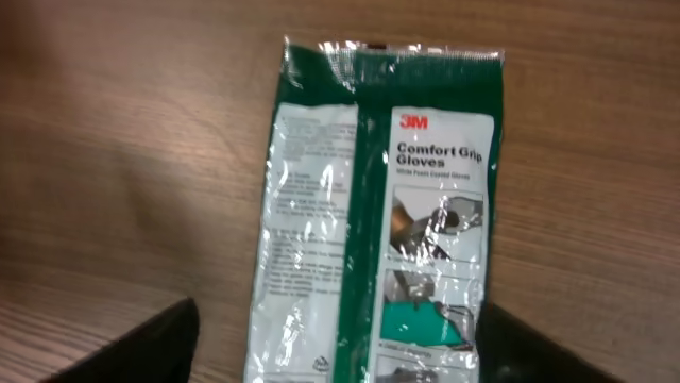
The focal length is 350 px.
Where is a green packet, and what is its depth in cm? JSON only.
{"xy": [372, 270], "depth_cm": 20.4}
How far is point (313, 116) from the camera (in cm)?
22.2
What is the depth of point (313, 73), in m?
0.225
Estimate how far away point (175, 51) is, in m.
0.241
